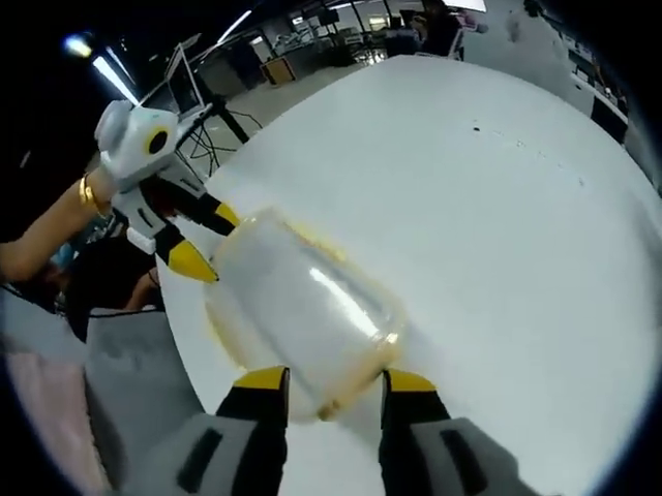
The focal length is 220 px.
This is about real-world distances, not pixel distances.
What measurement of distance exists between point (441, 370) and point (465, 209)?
172 millimetres

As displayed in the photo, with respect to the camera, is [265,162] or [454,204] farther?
[265,162]

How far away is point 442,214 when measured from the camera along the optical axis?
21.5 centimetres

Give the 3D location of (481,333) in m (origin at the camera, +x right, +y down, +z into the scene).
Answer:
(0.132, 0.060, 0.153)

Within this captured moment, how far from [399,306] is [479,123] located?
35.6 centimetres

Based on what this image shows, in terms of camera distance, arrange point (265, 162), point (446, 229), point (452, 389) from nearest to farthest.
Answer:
point (452, 389) → point (446, 229) → point (265, 162)

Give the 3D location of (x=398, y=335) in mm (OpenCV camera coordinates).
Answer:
(59, 62, 181)

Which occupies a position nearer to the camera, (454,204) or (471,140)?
(454,204)

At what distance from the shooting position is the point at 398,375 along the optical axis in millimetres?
105

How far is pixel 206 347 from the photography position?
24.7cm

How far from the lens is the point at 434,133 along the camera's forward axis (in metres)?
0.274

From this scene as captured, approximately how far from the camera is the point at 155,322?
29.3 centimetres

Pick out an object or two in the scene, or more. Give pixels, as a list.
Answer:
- container (299, 310)

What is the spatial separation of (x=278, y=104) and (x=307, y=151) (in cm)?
327.7

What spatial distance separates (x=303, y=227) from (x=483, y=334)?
0.235 metres

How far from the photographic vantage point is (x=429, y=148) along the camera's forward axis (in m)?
0.263

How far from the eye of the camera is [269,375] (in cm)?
9.2

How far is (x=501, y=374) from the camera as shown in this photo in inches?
5.10
